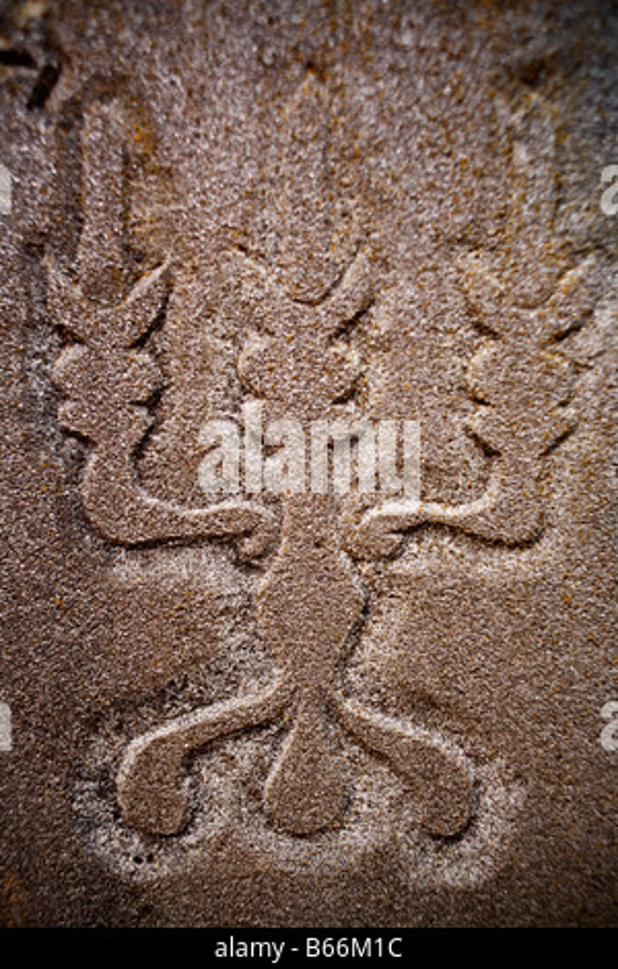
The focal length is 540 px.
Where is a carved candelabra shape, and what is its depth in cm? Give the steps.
Position in the image: (310, 520)
Endpoints: (112, 106), (427, 829)
Span in the image = √((427 − 112)² + (829 − 106)²) = 789 px
True span ≈ 32.0 cm
Depth = focal length × true span / span in the image = 540 × 32.0 / 789 = 21.9 cm
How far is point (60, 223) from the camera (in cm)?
21.5
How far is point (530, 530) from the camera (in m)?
0.218
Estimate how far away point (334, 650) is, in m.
0.223
